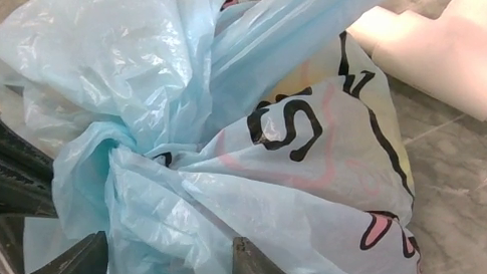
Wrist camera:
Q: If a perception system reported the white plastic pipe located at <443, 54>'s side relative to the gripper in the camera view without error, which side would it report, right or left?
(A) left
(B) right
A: (B)
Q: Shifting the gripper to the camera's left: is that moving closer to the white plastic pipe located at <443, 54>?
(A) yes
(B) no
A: (B)
